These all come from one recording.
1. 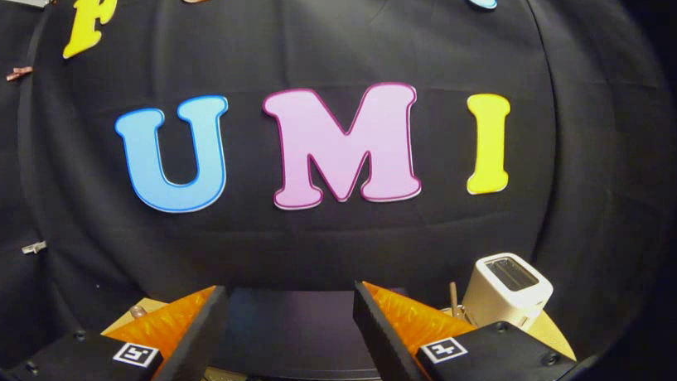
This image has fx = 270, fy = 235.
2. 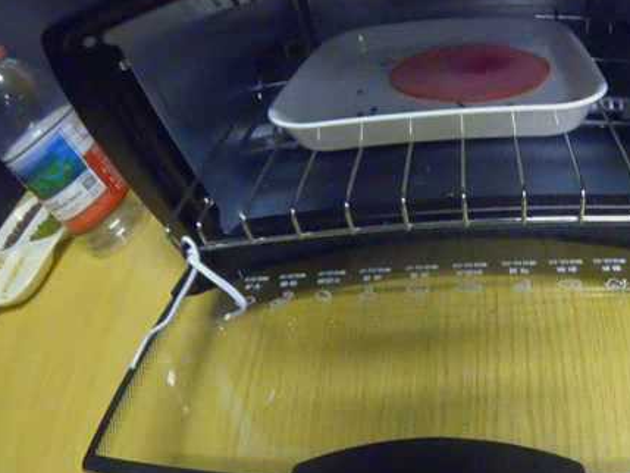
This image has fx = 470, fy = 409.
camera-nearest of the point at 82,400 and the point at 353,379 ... the point at 353,379
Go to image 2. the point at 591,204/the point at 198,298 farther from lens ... the point at 198,298
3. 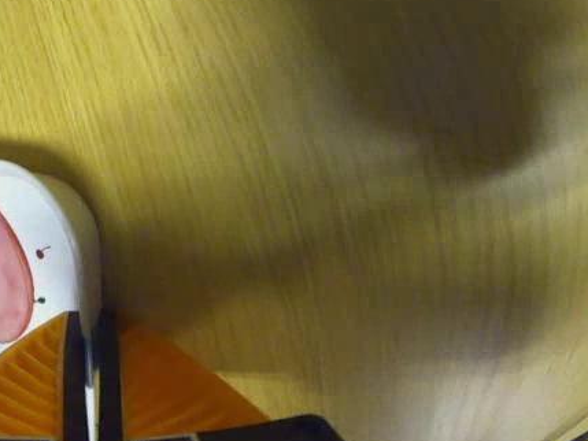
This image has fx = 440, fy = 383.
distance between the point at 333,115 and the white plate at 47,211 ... 4.0 in
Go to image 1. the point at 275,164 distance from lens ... 23.8 in
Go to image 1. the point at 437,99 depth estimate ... 23.8 in
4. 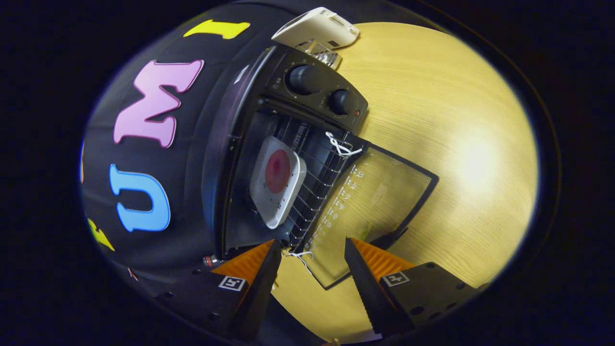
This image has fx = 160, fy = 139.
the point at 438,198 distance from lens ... 5.7 in
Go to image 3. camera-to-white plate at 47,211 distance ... 5.3 in
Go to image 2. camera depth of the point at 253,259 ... 9.1 in
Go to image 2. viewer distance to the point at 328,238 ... 8.6 in
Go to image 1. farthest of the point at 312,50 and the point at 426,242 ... the point at 426,242
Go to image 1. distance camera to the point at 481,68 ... 23.4 in
